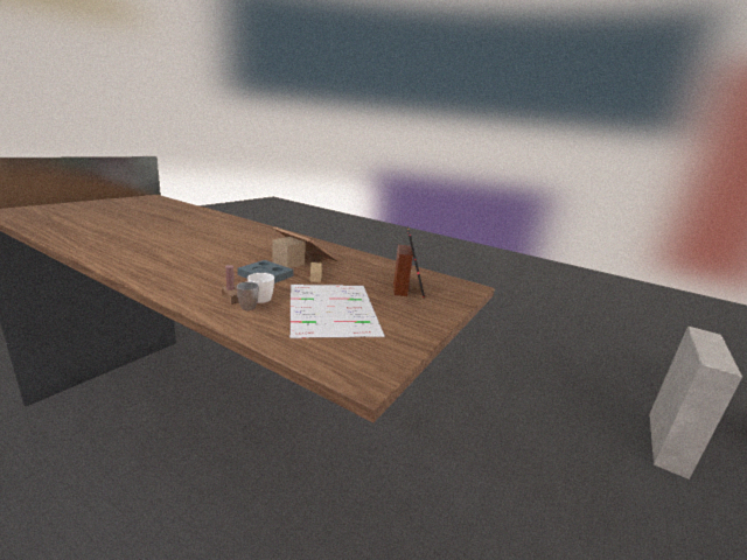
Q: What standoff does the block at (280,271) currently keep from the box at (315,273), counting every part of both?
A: Approximately 0.050 m.
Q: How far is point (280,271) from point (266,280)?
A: Approximately 0.123 m.
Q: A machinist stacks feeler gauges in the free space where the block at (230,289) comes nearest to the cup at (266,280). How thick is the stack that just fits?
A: Approximately 0.011 m.
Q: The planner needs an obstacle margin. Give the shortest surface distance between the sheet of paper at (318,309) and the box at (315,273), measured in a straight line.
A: Approximately 0.024 m.
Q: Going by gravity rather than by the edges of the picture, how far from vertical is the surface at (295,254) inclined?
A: Approximately 0°.
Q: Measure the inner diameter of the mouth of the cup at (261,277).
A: Approximately 0.061 m.
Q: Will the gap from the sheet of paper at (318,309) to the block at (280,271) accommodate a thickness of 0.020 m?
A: Yes.
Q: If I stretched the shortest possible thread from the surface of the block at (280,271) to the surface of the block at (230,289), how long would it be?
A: Approximately 0.087 m.
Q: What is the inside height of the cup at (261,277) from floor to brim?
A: Approximately 0.056 m.
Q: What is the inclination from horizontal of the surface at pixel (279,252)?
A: Approximately 90°.
